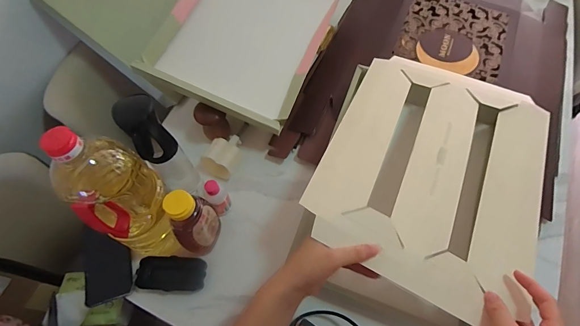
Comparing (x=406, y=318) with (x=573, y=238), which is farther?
(x=573, y=238)

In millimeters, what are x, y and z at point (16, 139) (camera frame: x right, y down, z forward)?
(-588, -49, 704)

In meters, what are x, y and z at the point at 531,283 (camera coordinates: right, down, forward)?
(0.286, 0.142, 0.387)

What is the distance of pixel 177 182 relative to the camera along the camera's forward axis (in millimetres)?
567

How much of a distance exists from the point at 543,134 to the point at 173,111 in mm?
705

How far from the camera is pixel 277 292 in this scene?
1.302 ft

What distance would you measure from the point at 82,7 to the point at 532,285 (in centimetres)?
86.2

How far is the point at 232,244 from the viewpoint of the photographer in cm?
57.7

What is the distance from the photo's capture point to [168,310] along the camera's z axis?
532 millimetres

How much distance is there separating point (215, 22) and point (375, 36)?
1.168ft

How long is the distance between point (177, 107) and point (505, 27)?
752 millimetres

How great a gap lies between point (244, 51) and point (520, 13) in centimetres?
63.9

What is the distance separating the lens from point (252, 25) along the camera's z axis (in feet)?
2.47

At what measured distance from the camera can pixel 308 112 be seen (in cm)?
67.0

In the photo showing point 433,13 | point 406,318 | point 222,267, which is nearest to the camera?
point 406,318

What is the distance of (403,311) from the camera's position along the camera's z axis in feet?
1.68

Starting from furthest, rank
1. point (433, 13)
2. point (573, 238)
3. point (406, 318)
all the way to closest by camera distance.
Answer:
point (573, 238), point (433, 13), point (406, 318)

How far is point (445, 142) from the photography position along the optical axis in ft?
1.70

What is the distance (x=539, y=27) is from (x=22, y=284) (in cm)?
117.1

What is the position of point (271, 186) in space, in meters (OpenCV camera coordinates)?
(-0.036, 0.046, 0.636)

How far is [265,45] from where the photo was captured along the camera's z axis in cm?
76.8

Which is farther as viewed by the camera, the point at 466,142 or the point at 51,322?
the point at 51,322
